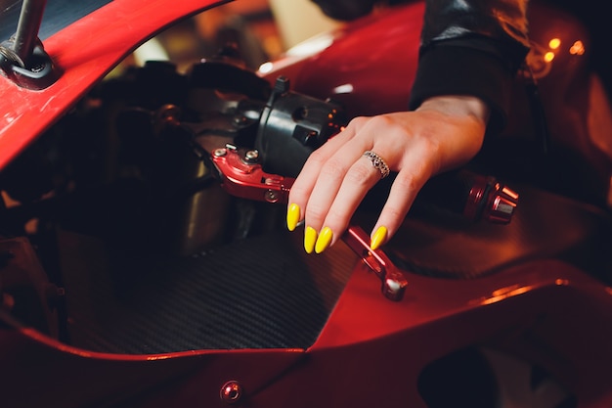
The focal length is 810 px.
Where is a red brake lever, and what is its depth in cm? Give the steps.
Location: (278, 190)
Opposite edges: (215, 151), (407, 284)
Apparent span = sqrt((407 - 215)^2 + (284 - 151)^2) = 234 px
Physical span ≈ 16.5 cm
Depth = focal length * physical span / apparent span = 810 * 16.5 / 234 = 57.1 cm
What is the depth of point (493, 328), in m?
0.698
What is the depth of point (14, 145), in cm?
52.1
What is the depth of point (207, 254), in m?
0.684
